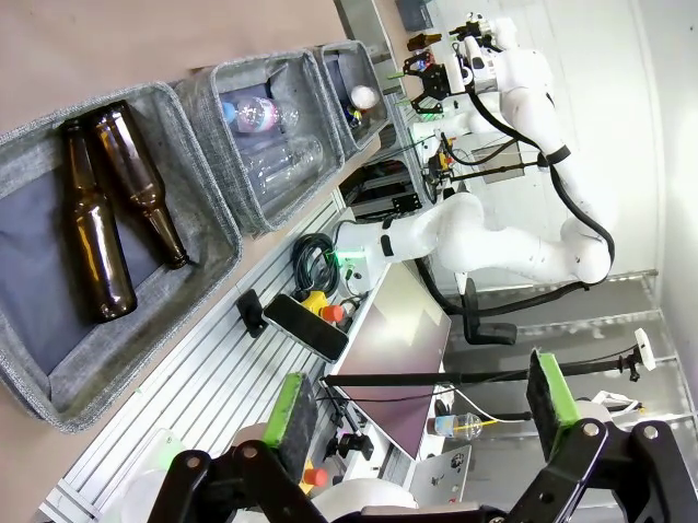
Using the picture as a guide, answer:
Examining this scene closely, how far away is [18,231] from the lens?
26.5 centimetres

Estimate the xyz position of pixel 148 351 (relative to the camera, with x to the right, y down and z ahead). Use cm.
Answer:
(-17.8, 7.9, 31.5)

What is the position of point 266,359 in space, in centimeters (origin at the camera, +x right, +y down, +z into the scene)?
(-16.8, 19.8, 77.7)

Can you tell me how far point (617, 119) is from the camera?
8.087 ft

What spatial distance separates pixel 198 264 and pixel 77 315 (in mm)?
164

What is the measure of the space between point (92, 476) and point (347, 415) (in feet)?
2.079

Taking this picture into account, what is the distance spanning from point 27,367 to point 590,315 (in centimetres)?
375.2

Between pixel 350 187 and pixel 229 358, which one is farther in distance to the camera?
pixel 350 187

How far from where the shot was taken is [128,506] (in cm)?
42.2

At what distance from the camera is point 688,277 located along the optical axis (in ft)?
7.534

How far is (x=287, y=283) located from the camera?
876mm

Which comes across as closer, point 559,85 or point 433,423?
point 433,423

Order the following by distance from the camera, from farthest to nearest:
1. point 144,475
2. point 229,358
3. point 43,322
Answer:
point 229,358 → point 144,475 → point 43,322

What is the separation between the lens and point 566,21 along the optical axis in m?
2.196

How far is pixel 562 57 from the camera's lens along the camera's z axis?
236.4 cm

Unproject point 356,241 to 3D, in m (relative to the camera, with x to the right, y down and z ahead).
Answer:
(0.018, -0.053, 1.028)

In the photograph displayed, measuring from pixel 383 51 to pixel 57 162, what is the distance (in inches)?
72.35

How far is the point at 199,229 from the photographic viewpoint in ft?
1.445

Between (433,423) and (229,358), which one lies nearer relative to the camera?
(229,358)

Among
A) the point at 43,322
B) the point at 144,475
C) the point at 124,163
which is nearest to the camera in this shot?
the point at 43,322

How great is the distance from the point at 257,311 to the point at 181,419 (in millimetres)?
270

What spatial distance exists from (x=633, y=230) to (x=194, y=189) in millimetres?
3655

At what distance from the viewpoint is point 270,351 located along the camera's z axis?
2.602ft
